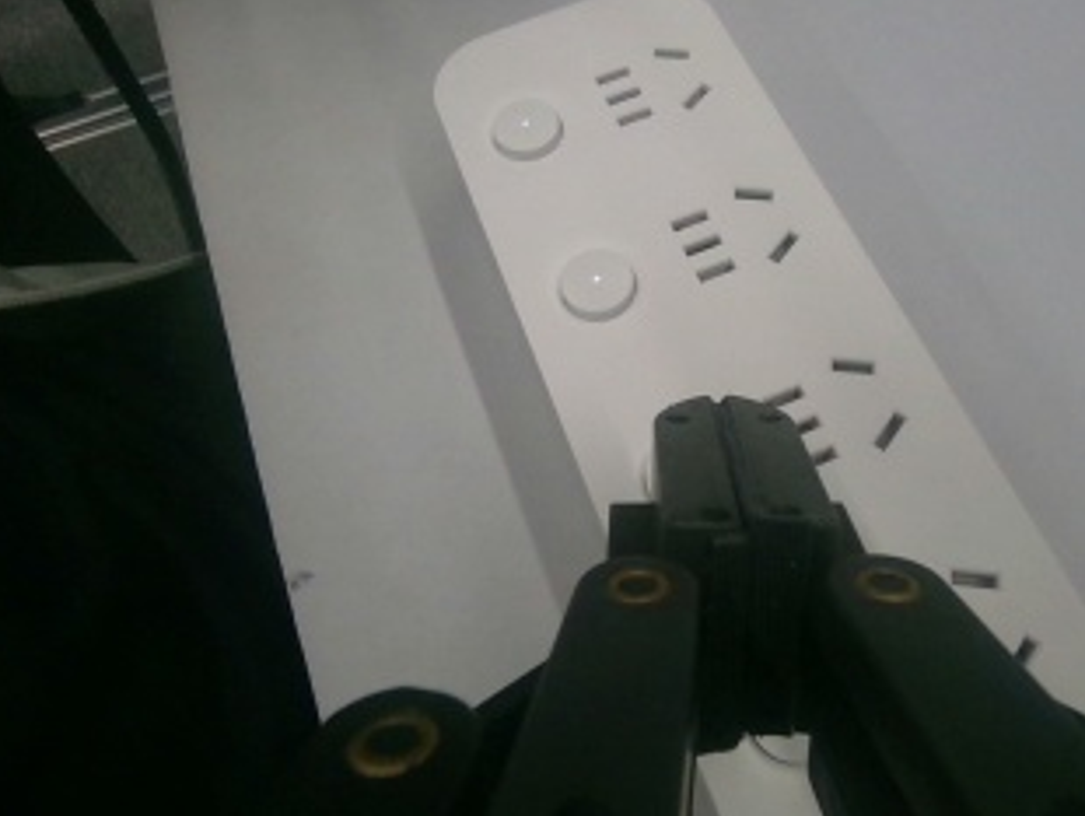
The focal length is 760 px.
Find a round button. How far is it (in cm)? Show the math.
Pixel: (526, 124)
Edges: (495, 129), (561, 129)
Size in the image = 561 − 495 = 66 px
Physical size ≈ 1.4 cm
Depth = focal length × physical size / size in the image = 760 × 1.4 / 66 = 16.1 cm
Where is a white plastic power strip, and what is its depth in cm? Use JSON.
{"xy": [694, 285], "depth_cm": 14.8}
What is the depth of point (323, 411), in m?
0.177
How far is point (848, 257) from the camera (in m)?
0.148
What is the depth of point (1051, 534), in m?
0.157
